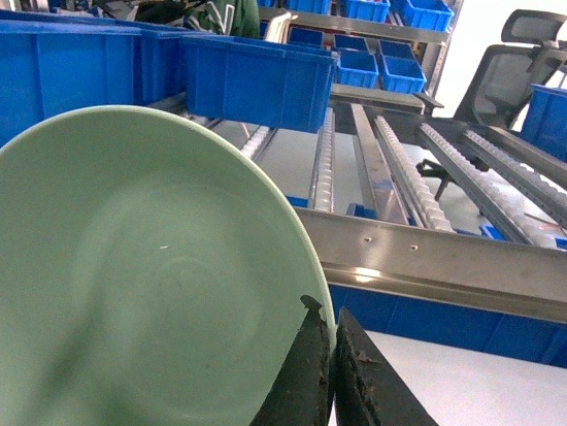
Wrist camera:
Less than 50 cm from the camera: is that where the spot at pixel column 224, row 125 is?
Nope

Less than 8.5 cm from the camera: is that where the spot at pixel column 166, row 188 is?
Nope

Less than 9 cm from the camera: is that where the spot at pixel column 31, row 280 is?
Nope

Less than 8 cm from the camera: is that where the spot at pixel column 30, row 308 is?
Nope

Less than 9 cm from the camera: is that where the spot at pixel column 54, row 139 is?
Nope

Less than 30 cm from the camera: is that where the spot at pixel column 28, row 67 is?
Nope

